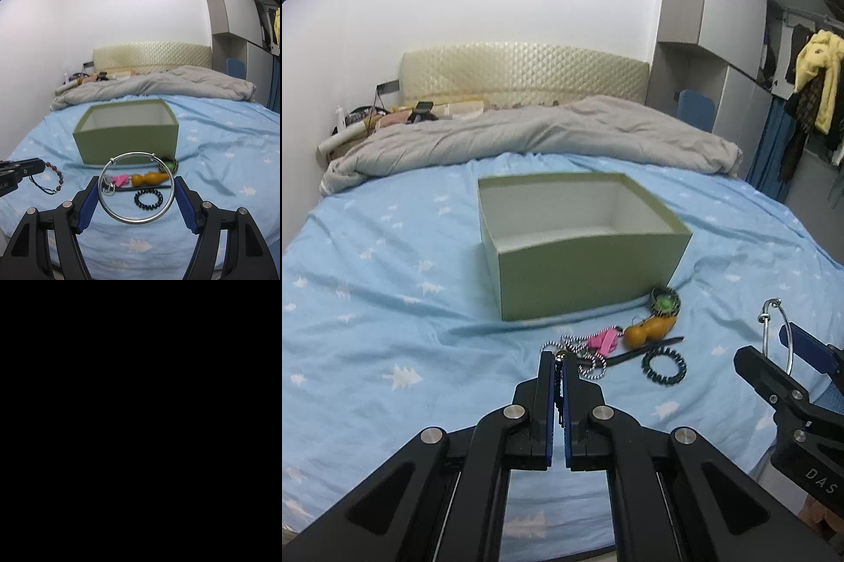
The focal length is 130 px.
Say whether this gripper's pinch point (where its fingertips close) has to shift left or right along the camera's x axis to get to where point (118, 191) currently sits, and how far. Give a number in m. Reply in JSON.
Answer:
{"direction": "left", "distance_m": 0.044}

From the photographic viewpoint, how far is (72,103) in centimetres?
80.3

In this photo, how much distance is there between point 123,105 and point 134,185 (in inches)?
10.40

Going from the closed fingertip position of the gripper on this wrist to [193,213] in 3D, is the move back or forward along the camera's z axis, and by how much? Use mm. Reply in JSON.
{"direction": "back", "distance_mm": 61}

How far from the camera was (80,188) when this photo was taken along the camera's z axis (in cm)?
26.9

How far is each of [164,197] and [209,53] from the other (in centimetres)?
213.7

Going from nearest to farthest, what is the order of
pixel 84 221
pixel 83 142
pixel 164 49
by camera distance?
pixel 84 221, pixel 83 142, pixel 164 49

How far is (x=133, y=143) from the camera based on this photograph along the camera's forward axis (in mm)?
299

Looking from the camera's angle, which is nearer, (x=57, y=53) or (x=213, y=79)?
(x=213, y=79)

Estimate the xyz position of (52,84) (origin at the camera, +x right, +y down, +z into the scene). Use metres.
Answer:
(-1.098, -0.717, 1.311)

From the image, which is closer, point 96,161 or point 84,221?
point 84,221

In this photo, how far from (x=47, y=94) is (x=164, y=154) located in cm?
159.2

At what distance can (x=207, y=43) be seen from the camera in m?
1.460

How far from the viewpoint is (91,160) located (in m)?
0.321

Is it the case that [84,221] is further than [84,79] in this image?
No

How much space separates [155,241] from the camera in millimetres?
169

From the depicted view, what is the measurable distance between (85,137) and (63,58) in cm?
193.2

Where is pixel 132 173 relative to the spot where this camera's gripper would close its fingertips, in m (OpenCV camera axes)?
(-0.015, 0.038, 0.182)

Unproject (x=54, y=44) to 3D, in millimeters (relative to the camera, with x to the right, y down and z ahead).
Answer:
(-1118, -1289, 1129)

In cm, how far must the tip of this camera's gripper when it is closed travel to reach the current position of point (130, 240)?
13.4

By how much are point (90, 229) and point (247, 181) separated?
36.8 cm

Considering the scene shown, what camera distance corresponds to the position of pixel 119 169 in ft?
1.054

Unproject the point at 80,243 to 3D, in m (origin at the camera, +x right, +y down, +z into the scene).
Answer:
(-0.106, 0.184, 0.164)

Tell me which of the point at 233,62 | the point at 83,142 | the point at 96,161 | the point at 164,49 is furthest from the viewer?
the point at 164,49

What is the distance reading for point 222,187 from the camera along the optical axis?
22.9cm

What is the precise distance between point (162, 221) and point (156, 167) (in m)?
0.144

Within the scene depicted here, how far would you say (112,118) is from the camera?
1.464 ft
